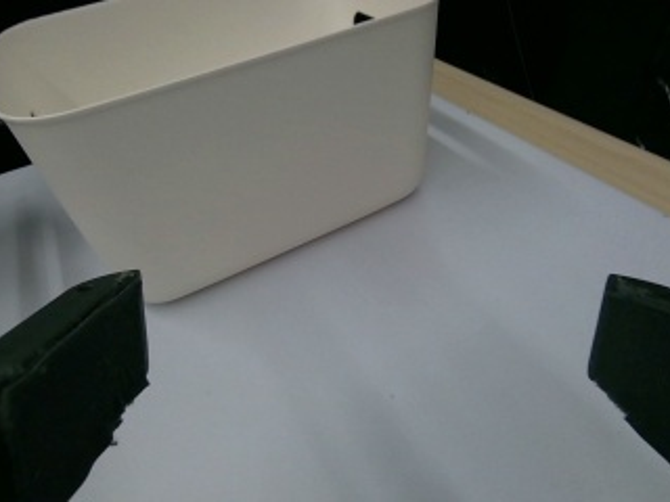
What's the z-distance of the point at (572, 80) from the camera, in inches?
53.5 in
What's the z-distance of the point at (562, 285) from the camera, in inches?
11.4 in
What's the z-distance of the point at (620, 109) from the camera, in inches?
53.4 in
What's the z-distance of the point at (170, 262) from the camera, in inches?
10.9 in
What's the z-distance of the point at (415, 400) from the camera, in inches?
9.6 in
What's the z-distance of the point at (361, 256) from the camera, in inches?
12.7 in
